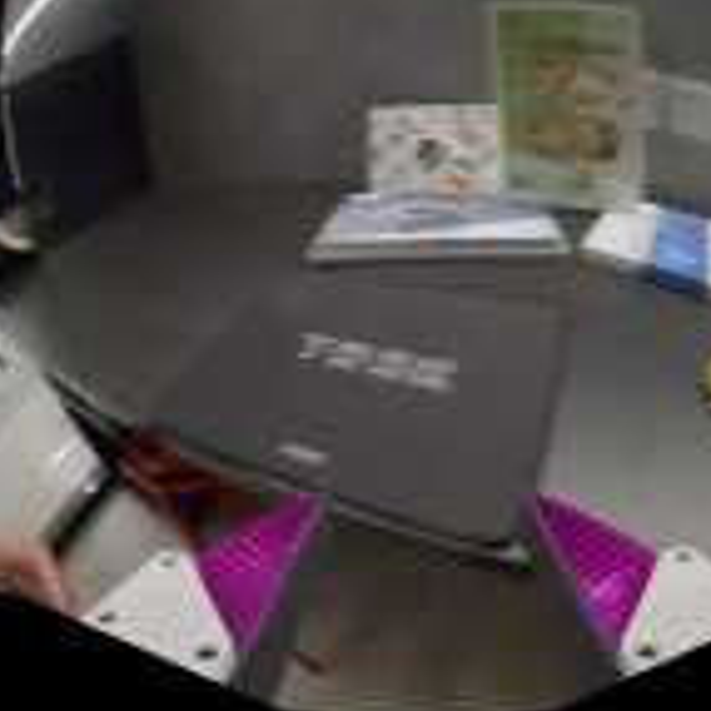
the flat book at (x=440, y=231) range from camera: 18.6 inches
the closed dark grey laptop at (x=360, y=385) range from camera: 12.4 inches
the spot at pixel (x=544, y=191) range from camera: 20.8 inches
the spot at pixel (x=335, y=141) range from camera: 27.4 inches
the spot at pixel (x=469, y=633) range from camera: 32.2 inches
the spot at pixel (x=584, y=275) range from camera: 15.9 inches
